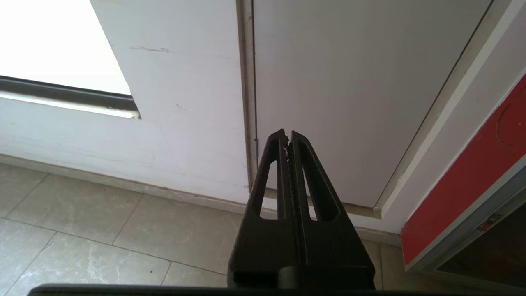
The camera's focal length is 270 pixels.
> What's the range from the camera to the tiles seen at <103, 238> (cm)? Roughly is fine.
118 centimeters
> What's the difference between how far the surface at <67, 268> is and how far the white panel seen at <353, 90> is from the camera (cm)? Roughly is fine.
37 centimeters
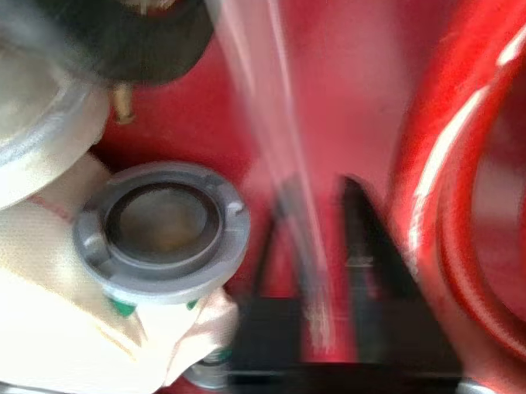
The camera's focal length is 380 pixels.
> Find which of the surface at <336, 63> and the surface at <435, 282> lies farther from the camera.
the surface at <336, 63>
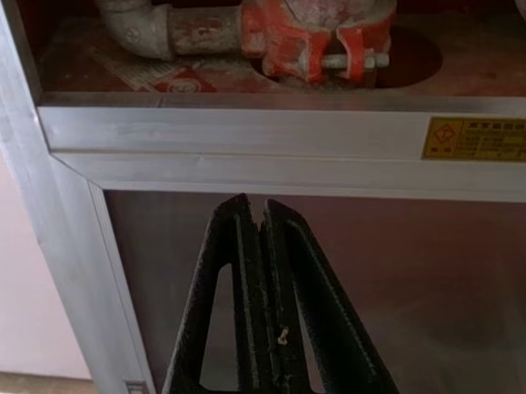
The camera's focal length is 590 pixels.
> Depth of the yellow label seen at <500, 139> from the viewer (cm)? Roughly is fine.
38 centimeters
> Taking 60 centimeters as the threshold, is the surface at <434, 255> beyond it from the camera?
no
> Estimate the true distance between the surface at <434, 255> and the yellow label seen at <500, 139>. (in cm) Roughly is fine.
11 centimeters
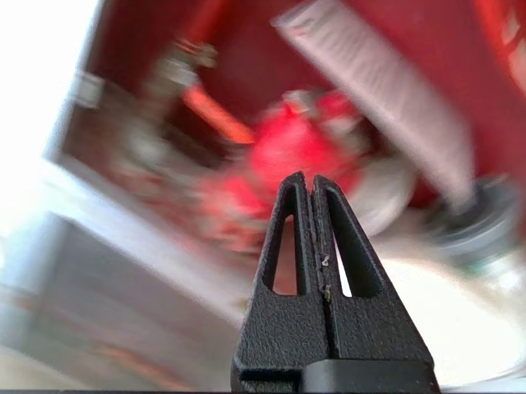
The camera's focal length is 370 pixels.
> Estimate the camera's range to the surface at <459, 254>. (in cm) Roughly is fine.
41 centimeters
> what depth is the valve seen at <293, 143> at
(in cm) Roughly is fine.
33 centimeters
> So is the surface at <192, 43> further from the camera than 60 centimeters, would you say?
no
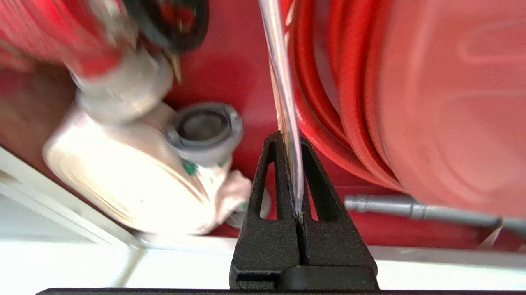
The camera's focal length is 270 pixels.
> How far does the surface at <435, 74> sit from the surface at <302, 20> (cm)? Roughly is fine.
11 centimeters
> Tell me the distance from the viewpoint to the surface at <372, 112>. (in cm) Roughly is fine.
20 centimeters
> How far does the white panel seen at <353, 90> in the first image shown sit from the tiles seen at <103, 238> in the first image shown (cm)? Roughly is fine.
120 centimeters
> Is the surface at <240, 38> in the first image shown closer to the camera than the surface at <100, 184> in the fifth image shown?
no
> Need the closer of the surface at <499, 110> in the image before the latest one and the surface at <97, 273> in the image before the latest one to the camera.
the surface at <499, 110> in the image before the latest one
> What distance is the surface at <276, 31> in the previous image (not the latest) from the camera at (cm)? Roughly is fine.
37 centimeters
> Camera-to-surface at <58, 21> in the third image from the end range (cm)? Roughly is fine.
47 centimeters
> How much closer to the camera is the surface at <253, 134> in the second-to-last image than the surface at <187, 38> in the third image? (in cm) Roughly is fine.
8 centimeters
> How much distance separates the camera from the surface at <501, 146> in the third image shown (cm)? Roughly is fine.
39 centimeters
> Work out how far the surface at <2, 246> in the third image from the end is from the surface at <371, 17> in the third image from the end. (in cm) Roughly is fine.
64 centimeters
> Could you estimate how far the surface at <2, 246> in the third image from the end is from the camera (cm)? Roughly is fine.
81 centimeters
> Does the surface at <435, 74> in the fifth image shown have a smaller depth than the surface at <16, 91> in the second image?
no
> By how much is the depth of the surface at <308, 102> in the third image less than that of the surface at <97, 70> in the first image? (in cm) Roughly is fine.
55 centimeters
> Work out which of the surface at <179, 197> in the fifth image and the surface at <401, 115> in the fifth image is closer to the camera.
the surface at <401, 115> in the fifth image
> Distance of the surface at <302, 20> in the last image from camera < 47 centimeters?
yes
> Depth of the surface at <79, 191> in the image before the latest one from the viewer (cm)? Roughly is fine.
39 centimeters
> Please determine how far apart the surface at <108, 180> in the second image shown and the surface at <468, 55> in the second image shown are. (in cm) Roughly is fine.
24 centimeters
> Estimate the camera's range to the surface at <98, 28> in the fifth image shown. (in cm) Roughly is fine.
21 centimeters
